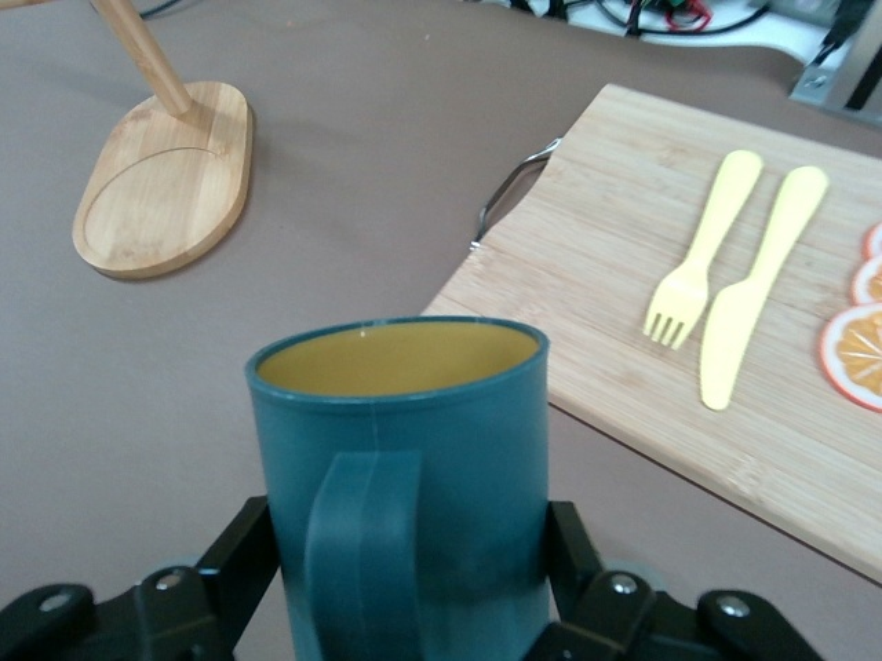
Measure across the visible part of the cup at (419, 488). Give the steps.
Actual span ≈ 6.8 cm
Edge pixels: (268, 488), (546, 488)
Apparent span = 546 − 268 = 278 px
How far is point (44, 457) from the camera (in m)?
0.322
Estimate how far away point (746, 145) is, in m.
0.345
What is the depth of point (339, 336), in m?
0.165
